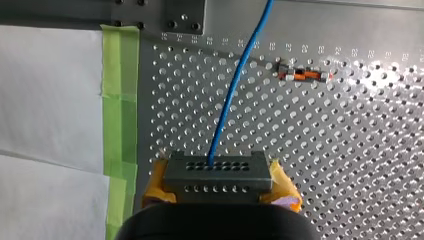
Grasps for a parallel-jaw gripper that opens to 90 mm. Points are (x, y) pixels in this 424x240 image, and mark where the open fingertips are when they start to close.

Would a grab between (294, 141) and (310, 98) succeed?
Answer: No

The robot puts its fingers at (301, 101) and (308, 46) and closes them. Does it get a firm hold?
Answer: Yes

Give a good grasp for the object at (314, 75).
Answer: [[295, 91], [301, 53]]

